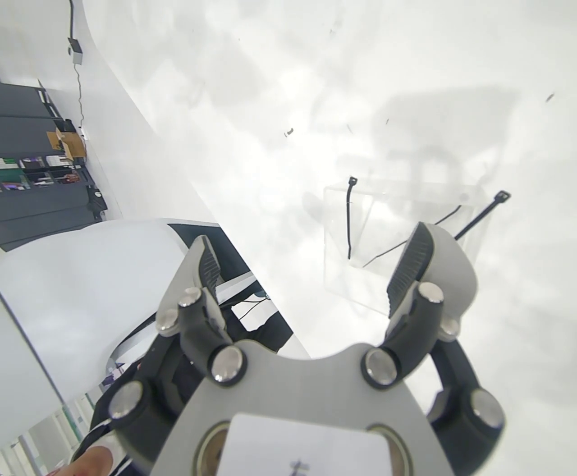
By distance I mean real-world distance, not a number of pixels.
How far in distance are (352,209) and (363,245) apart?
1.40 inches

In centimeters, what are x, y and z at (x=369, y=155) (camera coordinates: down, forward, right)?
(-5.3, 15.7, 5.0)

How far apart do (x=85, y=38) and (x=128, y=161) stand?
121.1 cm

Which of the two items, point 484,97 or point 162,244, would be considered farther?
point 162,244

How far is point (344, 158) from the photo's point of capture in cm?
17.0

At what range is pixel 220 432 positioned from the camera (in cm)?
5.0

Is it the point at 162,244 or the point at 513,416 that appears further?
the point at 162,244

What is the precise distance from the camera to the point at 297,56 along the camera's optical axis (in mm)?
164

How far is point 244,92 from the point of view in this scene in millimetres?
208

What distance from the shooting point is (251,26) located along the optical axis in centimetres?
17.9

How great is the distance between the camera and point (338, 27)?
14.1 cm

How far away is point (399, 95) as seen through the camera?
0.439 feet

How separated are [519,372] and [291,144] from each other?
25.6 centimetres

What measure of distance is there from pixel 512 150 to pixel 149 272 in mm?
445

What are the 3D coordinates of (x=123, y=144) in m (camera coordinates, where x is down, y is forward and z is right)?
(-0.935, 2.418, -2.195)

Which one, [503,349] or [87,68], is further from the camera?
[87,68]

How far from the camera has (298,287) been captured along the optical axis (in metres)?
0.262

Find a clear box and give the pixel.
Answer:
[343,278]
